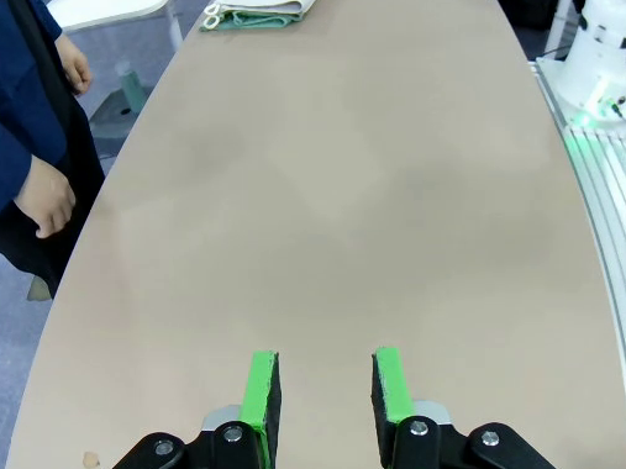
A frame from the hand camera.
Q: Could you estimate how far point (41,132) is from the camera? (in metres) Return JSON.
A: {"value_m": 0.586}
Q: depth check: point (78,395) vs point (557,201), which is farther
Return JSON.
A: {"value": "point (557,201)"}
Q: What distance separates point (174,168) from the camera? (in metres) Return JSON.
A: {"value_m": 0.541}
